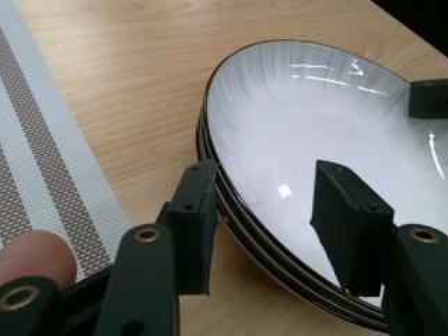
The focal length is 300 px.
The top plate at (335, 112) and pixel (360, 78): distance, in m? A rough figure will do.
Approx. 0.03 meters
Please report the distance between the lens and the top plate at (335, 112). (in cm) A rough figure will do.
Approx. 21 centimeters
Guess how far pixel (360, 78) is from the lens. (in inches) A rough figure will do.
Approx. 8 inches
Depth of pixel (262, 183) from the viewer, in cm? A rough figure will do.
Approx. 17 centimeters
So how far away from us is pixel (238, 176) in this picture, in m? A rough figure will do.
Approx. 0.16 meters
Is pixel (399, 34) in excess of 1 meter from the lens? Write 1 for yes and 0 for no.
0
